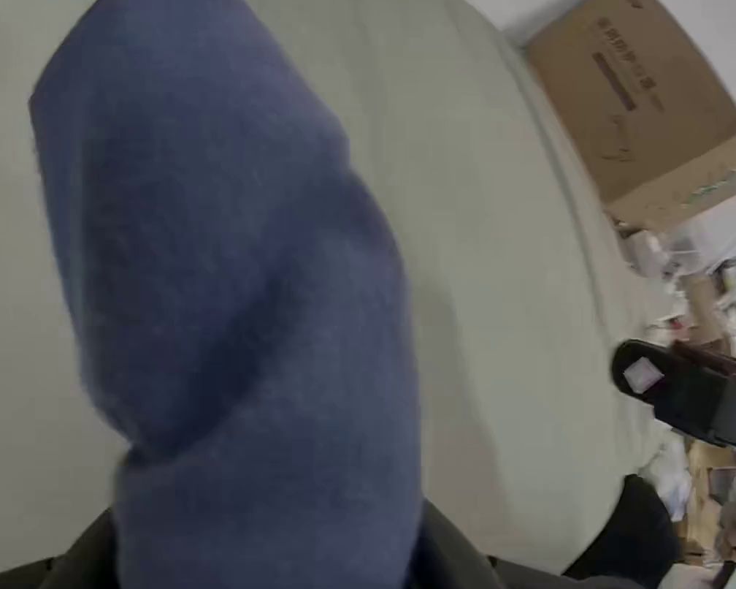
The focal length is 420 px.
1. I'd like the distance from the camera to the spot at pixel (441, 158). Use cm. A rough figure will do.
42 centimetres
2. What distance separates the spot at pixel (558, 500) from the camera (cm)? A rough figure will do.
38 centimetres
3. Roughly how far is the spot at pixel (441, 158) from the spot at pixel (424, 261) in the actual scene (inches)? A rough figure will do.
6 inches
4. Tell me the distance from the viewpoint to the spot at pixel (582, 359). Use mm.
516 millimetres
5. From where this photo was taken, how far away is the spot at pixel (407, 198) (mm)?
347 millimetres
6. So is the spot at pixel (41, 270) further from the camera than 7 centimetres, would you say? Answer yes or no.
Yes
